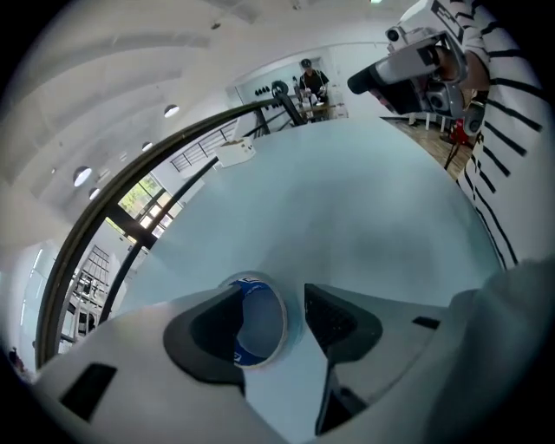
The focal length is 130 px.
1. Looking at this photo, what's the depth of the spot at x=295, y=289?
14.9 cm.
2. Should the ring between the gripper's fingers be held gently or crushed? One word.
Gently
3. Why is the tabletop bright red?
The tabletop isn't red; it is a pale blue-green.
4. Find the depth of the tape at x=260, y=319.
13.4 cm.
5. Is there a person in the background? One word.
Yes
